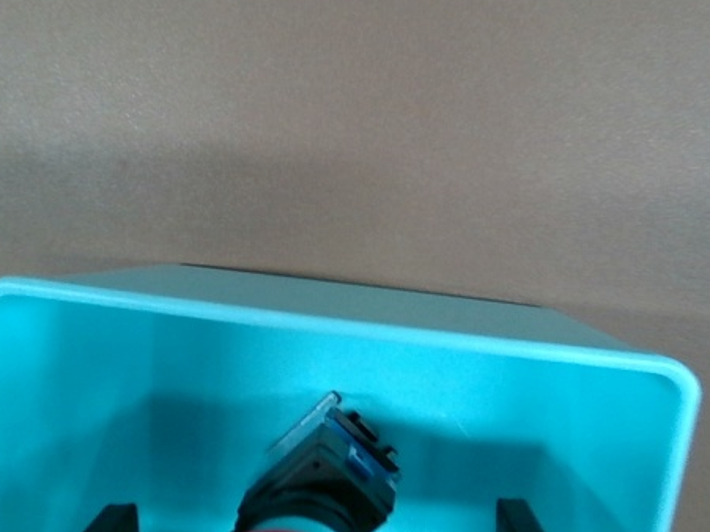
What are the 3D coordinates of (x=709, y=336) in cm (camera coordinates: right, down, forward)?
(10.6, 2.1, 18.0)

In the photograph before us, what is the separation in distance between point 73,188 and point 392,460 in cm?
13.1

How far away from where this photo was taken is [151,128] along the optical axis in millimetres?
185

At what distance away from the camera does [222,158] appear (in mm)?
184

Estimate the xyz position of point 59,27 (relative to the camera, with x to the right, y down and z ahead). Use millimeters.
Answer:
(-88, -71, 183)

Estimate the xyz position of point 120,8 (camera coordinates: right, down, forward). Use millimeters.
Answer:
(-69, -75, 180)

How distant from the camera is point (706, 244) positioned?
17.7 cm

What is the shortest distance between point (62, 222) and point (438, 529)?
0.510 ft

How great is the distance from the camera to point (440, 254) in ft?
0.601

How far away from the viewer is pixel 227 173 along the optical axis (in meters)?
0.185

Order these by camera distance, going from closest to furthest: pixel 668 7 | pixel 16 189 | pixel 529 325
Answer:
pixel 529 325 < pixel 668 7 < pixel 16 189

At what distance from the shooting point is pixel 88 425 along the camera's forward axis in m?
0.163

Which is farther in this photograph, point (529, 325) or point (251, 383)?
point (251, 383)

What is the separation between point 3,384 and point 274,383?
0.082 m

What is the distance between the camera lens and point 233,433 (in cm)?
19.7

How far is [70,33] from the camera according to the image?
183mm

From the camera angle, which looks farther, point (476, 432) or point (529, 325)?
point (476, 432)

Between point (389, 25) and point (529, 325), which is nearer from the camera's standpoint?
point (529, 325)

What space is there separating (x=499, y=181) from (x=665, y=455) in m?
0.088

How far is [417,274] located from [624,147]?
69mm

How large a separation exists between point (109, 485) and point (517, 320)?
0.127 meters

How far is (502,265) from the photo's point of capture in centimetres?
18.2

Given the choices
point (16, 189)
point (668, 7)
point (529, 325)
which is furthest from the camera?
point (16, 189)
